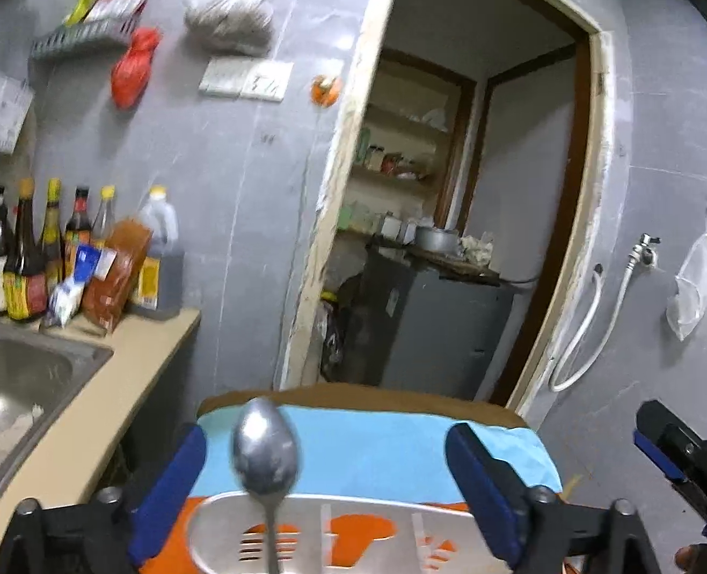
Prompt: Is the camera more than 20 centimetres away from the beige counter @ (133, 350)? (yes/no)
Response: Yes

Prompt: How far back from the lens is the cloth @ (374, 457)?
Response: About 34.6 centimetres

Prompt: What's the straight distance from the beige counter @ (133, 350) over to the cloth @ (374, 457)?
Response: About 40.8 centimetres

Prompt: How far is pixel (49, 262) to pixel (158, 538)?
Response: About 69.6 centimetres

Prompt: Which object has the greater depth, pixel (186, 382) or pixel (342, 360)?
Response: Pixel (342, 360)

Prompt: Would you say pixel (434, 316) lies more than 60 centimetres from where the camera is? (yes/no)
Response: Yes

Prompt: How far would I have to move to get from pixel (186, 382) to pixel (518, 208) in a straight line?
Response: About 145.9 centimetres

